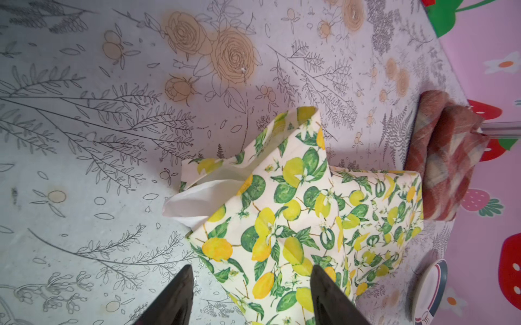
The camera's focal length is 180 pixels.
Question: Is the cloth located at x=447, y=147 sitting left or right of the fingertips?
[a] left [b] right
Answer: b

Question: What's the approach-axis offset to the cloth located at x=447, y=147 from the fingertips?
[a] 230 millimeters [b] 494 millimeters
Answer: a

